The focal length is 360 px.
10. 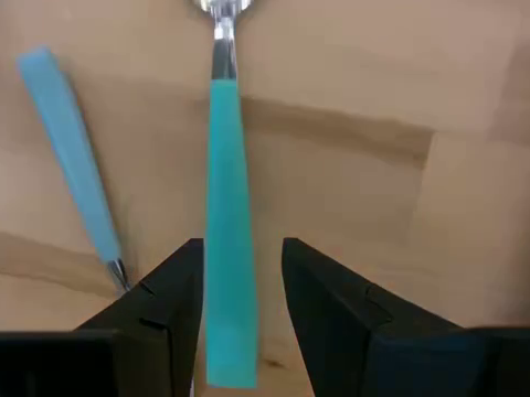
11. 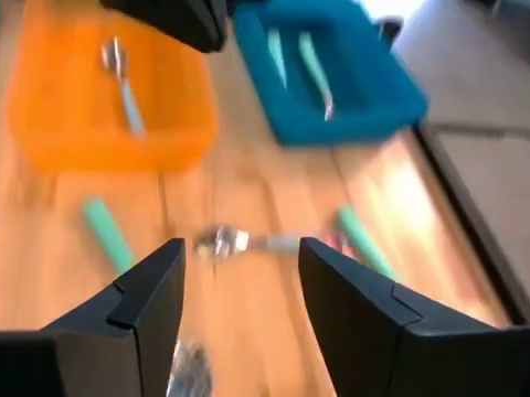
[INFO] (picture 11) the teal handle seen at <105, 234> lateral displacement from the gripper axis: Left by 112 mm.
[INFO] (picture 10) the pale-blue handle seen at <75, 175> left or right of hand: Left.
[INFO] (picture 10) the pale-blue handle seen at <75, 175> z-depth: 145 mm.
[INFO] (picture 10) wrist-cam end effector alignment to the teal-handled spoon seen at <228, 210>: Left by 7 mm / up by 6 mm.
